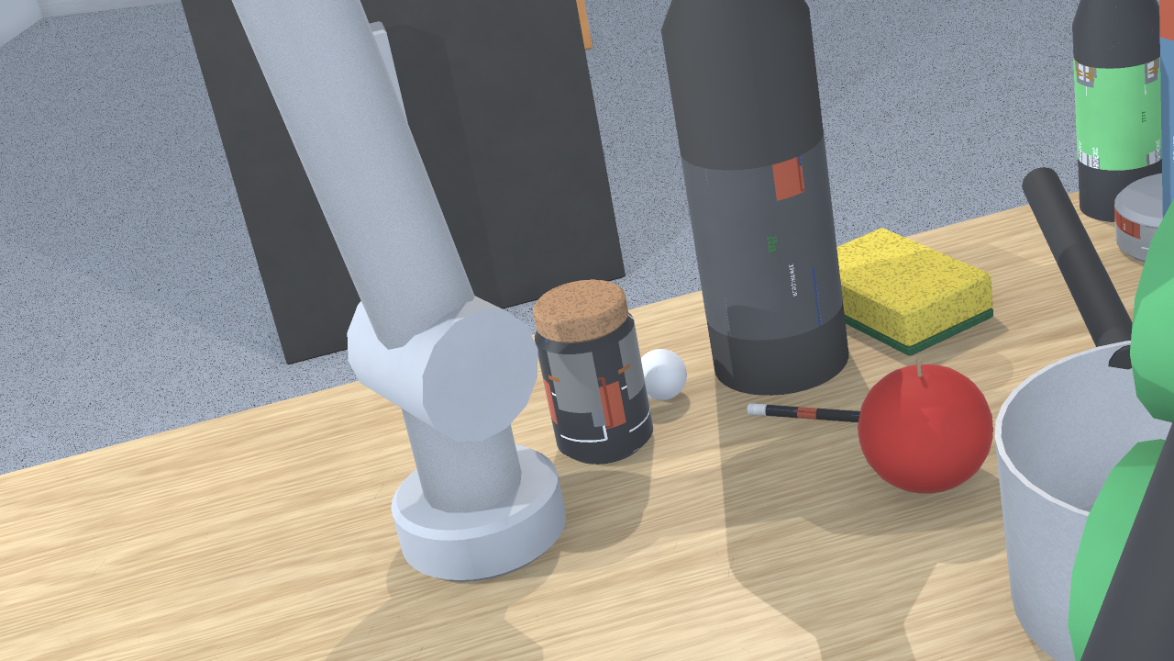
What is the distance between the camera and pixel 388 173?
83.3 centimetres

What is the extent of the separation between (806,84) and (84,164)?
3.083 m

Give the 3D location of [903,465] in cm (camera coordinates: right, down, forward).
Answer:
(17.1, 7.3, 90.4)

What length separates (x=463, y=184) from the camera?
264.6 cm

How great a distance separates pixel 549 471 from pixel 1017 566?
0.908 ft

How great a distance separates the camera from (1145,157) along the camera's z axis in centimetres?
116.3

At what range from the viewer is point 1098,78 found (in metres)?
1.143

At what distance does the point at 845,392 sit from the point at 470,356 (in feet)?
0.910

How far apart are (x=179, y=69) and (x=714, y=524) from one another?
365.9cm

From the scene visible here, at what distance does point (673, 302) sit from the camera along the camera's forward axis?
47.07 inches

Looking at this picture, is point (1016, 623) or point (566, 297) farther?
point (566, 297)

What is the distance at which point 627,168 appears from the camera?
3.204 meters

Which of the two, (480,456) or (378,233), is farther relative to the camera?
(480,456)

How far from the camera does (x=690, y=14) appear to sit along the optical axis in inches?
37.87

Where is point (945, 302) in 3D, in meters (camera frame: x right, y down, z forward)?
(0.229, -0.018, 1.069)

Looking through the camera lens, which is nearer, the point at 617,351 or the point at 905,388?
the point at 905,388

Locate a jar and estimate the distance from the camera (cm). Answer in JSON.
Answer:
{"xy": [592, 372], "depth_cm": 98.4}

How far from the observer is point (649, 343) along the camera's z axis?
3.762 ft
